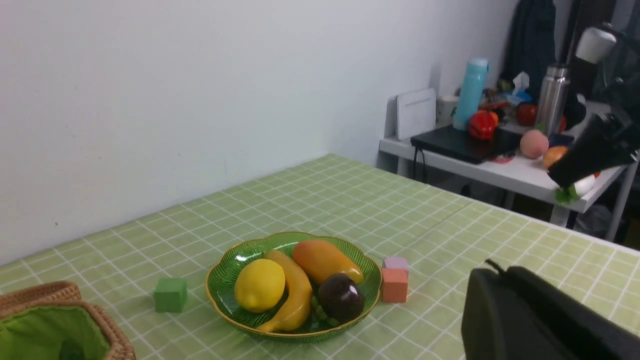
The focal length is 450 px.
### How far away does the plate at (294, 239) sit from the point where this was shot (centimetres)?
~73.9 cm

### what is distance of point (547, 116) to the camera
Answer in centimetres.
~142.1 cm

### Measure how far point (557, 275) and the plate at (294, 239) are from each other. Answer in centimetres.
~44.1 cm

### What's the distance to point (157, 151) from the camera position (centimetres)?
~86.3 cm

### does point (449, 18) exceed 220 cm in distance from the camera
no

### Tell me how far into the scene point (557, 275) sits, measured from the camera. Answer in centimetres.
~75.7 cm

